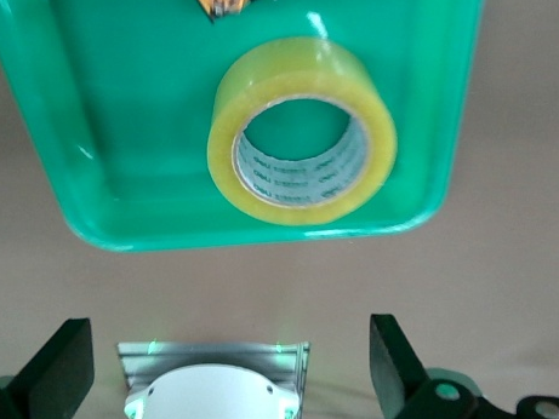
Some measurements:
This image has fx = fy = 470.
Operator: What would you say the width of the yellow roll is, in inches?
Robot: Approximately 4.1 inches
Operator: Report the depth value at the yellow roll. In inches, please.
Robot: Approximately 12.2 inches
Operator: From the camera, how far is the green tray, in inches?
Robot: Approximately 11.4 inches
